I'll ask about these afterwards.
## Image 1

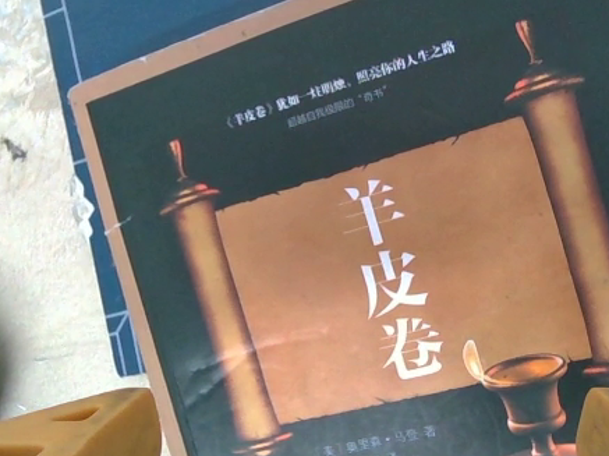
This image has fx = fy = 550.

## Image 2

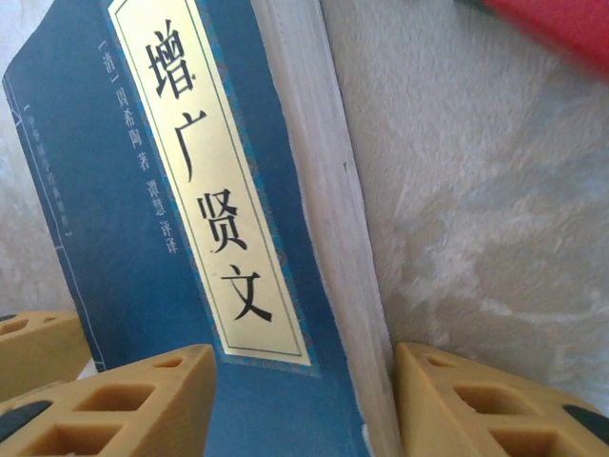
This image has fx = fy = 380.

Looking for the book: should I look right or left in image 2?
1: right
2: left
2: left
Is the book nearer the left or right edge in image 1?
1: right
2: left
1: right
